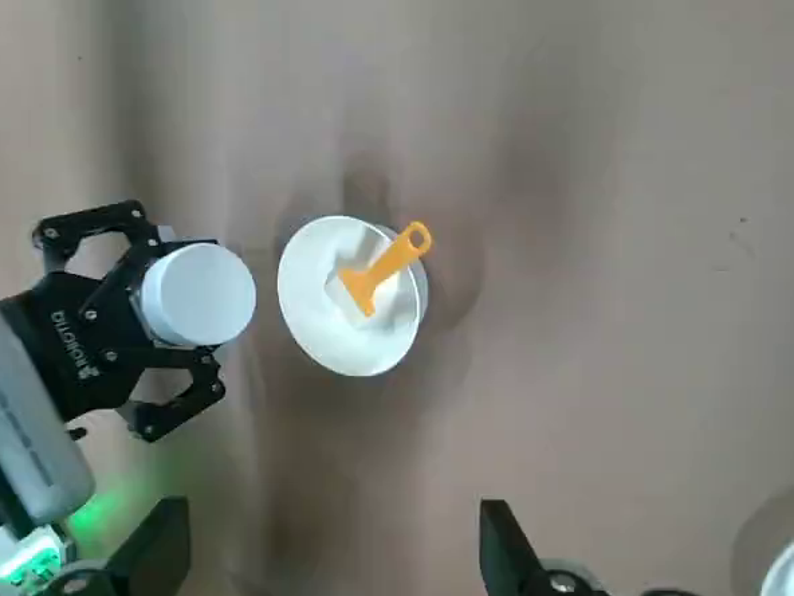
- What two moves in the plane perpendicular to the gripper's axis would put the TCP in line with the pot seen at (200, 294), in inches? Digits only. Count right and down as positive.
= [-3.1, -2.2]
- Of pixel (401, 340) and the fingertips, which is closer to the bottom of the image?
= the fingertips
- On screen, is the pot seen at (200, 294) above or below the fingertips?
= above
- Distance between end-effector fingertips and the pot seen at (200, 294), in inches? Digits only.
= 6.0
